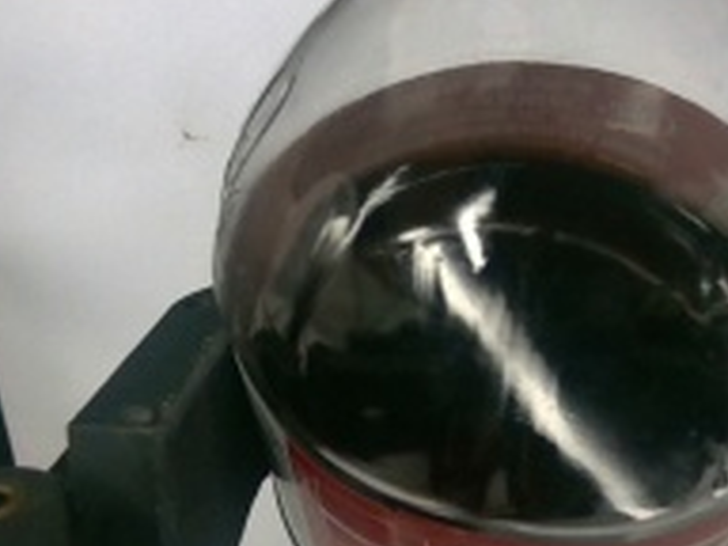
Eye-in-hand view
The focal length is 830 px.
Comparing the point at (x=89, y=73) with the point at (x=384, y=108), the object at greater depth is the point at (x=89, y=73).
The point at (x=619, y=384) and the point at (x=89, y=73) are 30.5 cm apart.
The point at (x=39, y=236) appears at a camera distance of 27.9 cm.
